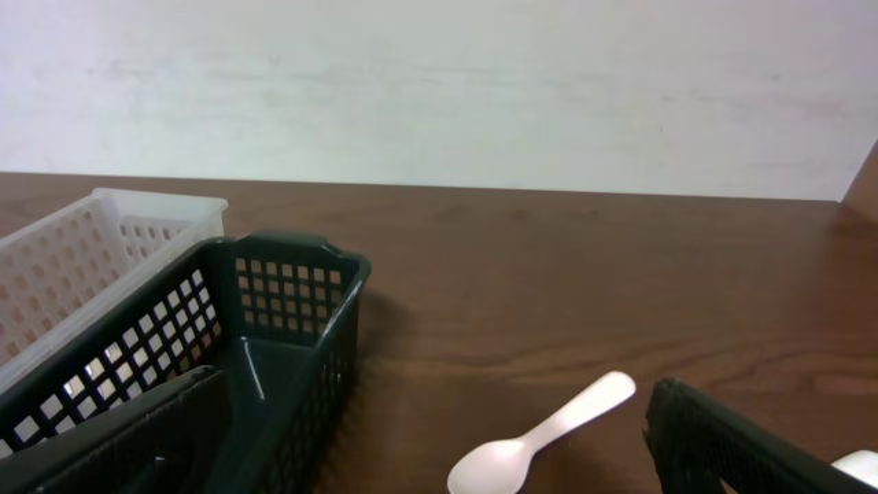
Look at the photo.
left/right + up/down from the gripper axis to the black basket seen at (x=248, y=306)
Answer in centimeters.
left by 14.0 cm and down by 10.8 cm
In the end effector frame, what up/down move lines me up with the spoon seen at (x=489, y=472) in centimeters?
down by 15.5 cm
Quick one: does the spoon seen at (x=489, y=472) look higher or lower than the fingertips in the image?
lower
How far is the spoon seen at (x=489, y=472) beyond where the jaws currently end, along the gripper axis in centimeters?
10.7 cm
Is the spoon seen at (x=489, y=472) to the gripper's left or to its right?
right
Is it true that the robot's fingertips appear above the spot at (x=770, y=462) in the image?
yes
